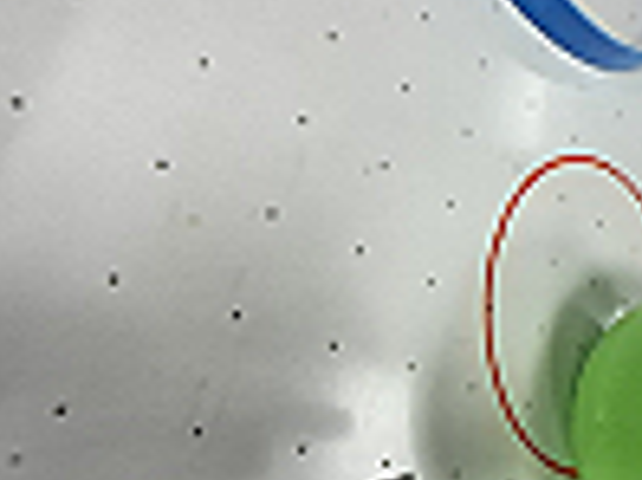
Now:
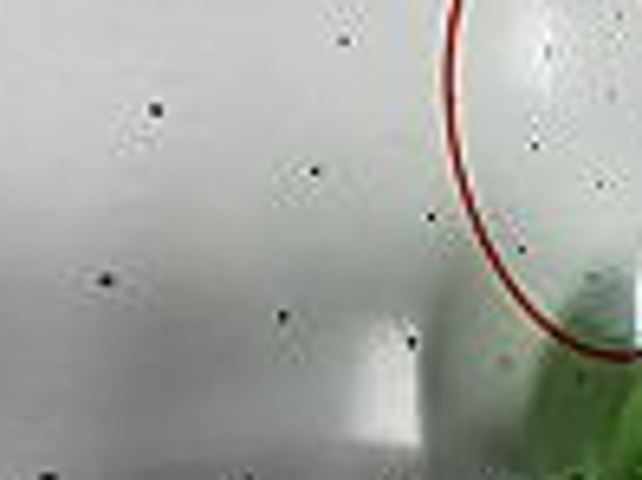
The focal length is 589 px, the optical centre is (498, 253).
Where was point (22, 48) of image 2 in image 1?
[273, 323]
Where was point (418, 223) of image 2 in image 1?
[463, 394]
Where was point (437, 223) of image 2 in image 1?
[475, 393]
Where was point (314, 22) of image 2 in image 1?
[412, 275]
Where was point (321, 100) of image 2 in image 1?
[413, 323]
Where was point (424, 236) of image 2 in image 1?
[467, 402]
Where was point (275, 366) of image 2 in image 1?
out of view
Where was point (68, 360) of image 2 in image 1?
out of view
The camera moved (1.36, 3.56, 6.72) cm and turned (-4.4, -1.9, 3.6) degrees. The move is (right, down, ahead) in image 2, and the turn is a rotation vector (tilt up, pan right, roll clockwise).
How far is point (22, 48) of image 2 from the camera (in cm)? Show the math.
In image 1: (273, 323)
Lens distortion: small
Corrected for the turn = (273, 323) rotated by (4.4, 1.9, -3.6) degrees = (300, 290)
Disparity in x = 300 - 22 = 278 px
Pixels from centre = 300 - 498 = -198 px
Depth = (focal length * move right - pixels from centre * move ahead) / disparity = (589 * 1.36 - (-198) * 6.72) / 278 = (801.04 - (-1330.56)) / 278 = 2131.6 / 278 = 7.7 cm
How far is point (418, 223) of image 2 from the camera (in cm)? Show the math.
In image 1: (463, 394)
Lens distortion: small
Corrected for the turn = (463, 394) rotated by (4.4, 1.9, -3.6) degrees = (490, 348)
Disparity in y = 348 - 223 = 125 px
Pixels from centre = 348 - 253 = 95 px
Depth = (focal length * move down - pixels from centre * move ahead) / disparity = (589 * 3.56 - 95 * 6.72) / 125 = (2096.84 - 638.4) / 125 = 1458.44 / 125 = 11.7 cm
